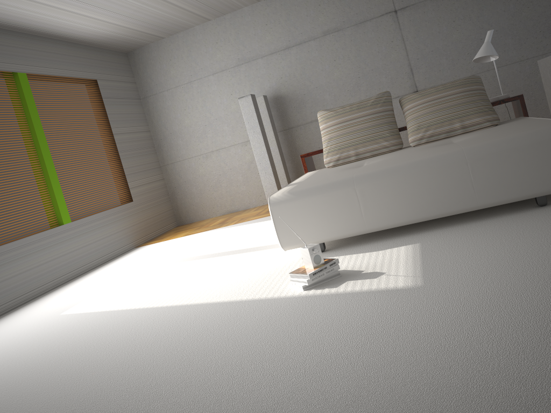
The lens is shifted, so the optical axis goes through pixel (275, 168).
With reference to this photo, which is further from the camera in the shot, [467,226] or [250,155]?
[250,155]

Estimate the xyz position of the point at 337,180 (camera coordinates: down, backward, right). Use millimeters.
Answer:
(88, -3512, 459)

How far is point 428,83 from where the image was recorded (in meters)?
6.97

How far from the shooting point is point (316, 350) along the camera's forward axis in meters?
2.01

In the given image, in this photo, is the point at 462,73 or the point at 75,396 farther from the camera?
the point at 462,73

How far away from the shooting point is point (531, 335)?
65.1 inches

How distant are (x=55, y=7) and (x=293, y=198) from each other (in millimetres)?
3966

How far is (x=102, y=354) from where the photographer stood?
108 inches

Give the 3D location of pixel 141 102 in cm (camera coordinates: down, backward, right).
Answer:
(-114, -827, -232)

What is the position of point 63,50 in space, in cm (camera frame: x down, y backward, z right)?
(-166, -667, -297)

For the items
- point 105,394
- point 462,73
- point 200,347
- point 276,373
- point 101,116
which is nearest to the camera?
point 276,373

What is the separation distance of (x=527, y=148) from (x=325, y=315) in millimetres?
1785

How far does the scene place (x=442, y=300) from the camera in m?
2.15

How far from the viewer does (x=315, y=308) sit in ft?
8.22

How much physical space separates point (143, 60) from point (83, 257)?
3.68 m

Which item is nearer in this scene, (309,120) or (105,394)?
(105,394)

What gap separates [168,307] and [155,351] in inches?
30.9

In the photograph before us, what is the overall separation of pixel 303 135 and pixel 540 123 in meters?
4.44

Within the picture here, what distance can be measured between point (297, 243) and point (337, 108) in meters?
1.86

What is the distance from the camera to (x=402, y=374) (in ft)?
5.39

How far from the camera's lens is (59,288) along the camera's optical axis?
17.7 feet

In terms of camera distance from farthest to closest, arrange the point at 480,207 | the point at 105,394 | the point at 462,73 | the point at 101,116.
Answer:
the point at 101,116
the point at 462,73
the point at 480,207
the point at 105,394

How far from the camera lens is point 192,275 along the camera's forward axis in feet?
13.5
